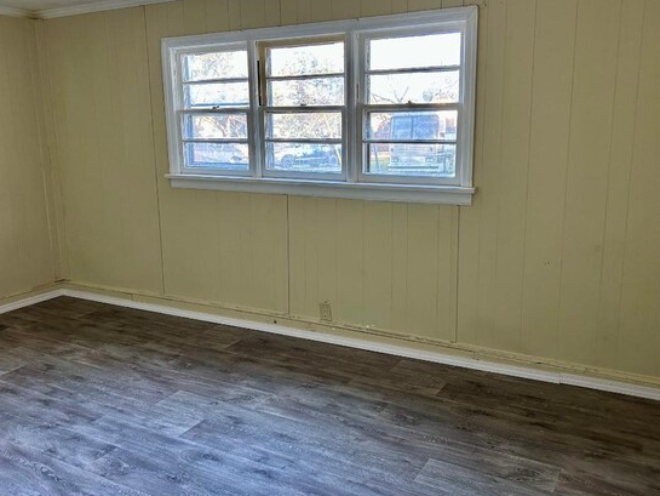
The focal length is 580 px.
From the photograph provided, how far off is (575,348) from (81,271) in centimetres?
408

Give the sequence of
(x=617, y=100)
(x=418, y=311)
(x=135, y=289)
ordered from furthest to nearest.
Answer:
(x=135, y=289) > (x=418, y=311) > (x=617, y=100)

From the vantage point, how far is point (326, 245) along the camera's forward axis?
13.1 feet

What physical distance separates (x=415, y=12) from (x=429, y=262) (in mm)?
1497

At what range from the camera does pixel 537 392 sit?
129 inches

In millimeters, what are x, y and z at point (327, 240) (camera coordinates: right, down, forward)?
(-16, -50, 3988)

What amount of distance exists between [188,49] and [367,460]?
3163mm

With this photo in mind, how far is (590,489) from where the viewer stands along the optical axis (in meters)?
2.40

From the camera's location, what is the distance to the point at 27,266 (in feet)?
16.5

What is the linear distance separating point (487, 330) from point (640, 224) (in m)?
1.04

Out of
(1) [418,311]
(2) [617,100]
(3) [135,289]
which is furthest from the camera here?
(3) [135,289]

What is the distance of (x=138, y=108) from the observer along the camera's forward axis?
4564 mm

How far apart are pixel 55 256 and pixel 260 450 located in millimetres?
3409

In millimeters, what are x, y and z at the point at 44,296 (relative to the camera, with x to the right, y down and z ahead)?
(-2509, 425, 5152)

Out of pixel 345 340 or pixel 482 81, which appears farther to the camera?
pixel 345 340

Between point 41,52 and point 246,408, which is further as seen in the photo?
point 41,52

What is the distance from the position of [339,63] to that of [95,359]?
98.1 inches

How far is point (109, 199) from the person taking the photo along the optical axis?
16.1 ft

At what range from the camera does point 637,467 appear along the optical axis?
2.55 m

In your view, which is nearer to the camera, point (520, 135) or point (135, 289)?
point (520, 135)

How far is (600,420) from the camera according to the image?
9.69 feet

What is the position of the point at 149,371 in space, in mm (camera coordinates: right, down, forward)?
(-1115, 763, 3628)

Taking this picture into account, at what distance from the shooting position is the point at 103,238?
501cm
